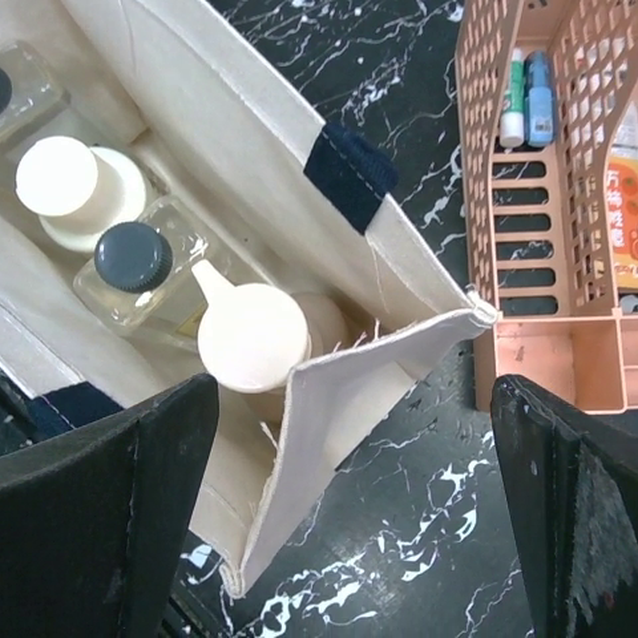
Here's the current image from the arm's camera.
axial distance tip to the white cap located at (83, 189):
163 millimeters
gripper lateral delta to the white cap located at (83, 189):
157 millimeters left
